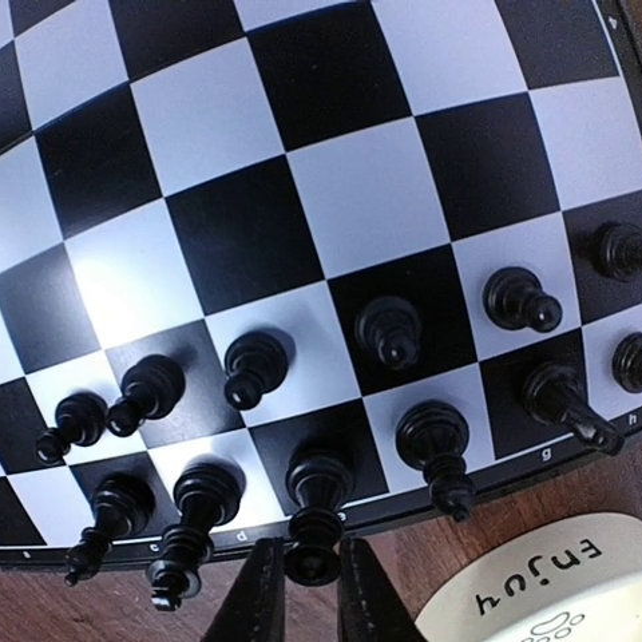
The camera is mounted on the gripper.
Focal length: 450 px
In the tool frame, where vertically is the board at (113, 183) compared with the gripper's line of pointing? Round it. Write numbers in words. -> Up by eight centimetres
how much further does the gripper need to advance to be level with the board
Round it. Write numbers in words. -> Five centimetres
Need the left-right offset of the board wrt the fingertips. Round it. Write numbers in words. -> Left by five centimetres
